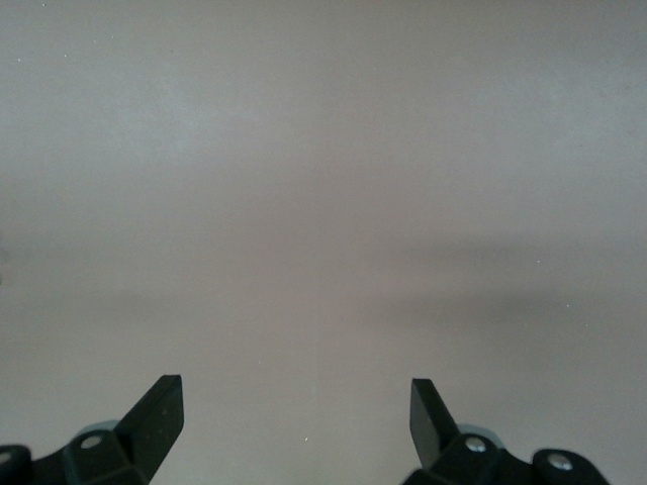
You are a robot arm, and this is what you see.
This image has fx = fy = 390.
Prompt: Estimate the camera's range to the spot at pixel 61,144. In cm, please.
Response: 51.3 centimeters

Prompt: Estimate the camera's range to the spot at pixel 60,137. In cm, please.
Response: 51.1 centimeters

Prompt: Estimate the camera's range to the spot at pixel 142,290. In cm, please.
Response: 55.4 centimeters

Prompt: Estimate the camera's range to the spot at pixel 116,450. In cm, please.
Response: 10.6 centimeters

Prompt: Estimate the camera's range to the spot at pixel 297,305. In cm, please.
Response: 55.4 centimeters

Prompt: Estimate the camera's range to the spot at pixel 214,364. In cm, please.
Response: 57.7 centimeters

